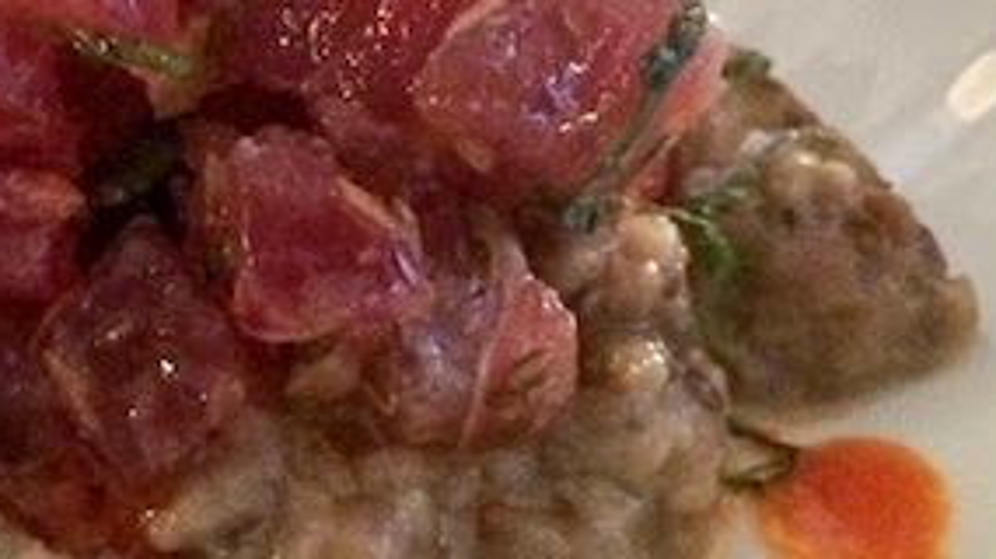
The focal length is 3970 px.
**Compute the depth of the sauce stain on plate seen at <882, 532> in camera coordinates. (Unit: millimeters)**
It's roughly 284 millimeters from the lens.

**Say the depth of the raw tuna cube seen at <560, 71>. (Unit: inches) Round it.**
Depth: 11 inches.

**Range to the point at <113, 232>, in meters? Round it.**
Depth: 0.28 meters.

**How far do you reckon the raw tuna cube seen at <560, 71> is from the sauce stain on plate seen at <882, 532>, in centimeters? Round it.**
approx 4 centimeters

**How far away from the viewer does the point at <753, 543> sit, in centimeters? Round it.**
About 28 centimeters.

